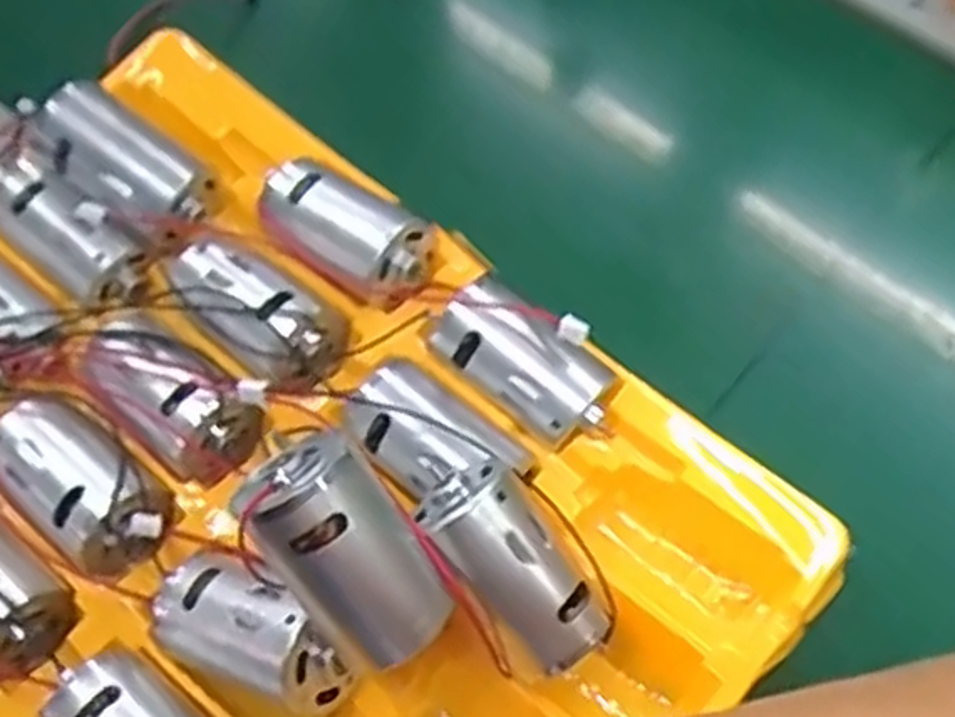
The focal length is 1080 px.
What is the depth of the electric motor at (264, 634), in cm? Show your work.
Edge pixels: (173, 571), (326, 716)
Actual size ~ 6.1 cm
Apparent size = sqrt((326 - 173)**2 + (716 - 571)**2) = 211 px
Depth = focal length * actual size / apparent size = 1080 * 6.1 / 211 = 31.2 cm
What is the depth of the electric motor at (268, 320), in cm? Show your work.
Edge pixels: (180, 251), (335, 371)
Actual size ~ 6.7 cm
Apparent size = sqrt((335 - 180)**2 + (371 - 251)**2) = 196 px
Depth = focal length * actual size / apparent size = 1080 * 6.7 / 196 = 36.9 cm
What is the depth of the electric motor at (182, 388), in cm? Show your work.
Edge pixels: (98, 326), (243, 464)
Actual size ~ 6.6 cm
Apparent size = sqrt((243 - 98)**2 + (464 - 326)**2) = 200 px
Depth = focal length * actual size / apparent size = 1080 * 6.6 / 200 = 35.6 cm
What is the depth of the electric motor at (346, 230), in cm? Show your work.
Edge pixels: (264, 184), (428, 276)
Actual size ~ 6.7 cm
Apparent size = sqrt((428 - 264)**2 + (276 - 184)**2) = 188 px
Depth = focal length * actual size / apparent size = 1080 * 6.7 / 188 = 38.5 cm
